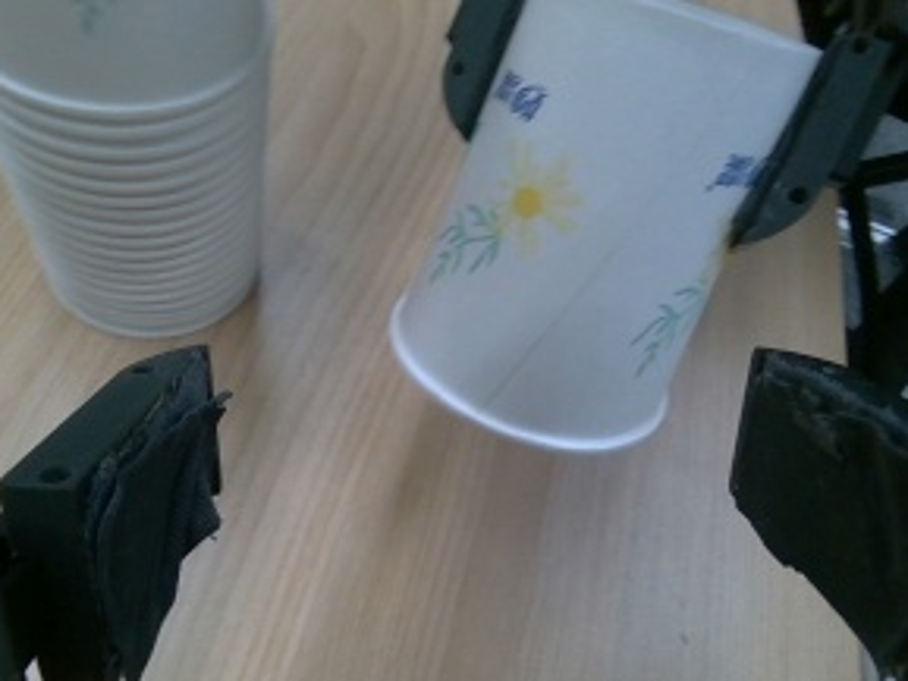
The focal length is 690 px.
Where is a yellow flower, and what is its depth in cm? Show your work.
Position in the image: (538, 196)
Edges: (529, 251), (547, 168)
Span in the image = sqrt((547 - 529)^2 + (251 - 168)^2) = 85 px
Actual span ≈ 1.5 cm
Distance from the camera = focal length * actual span / span in the image = 690 * 1.5 / 85 = 12.2 cm
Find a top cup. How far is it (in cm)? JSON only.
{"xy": [114, 61], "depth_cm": 13.8}
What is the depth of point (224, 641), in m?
0.19
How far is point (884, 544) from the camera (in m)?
0.06
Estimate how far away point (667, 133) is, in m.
0.12
